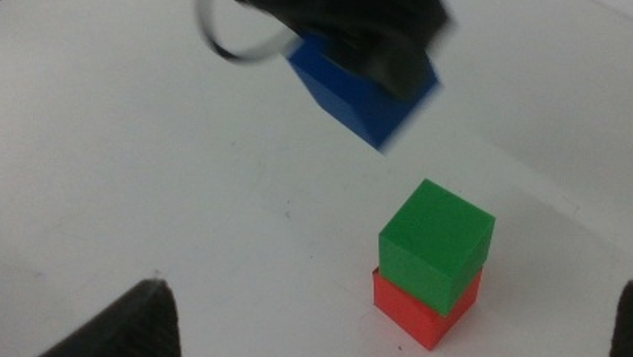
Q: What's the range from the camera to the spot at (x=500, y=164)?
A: about 21.6in
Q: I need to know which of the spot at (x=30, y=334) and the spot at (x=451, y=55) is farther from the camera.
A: the spot at (x=451, y=55)
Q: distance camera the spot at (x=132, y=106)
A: about 24.0in
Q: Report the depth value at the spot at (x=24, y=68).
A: about 25.3in
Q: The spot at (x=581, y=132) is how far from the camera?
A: about 22.0in
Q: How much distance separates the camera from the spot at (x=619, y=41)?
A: about 24.0in
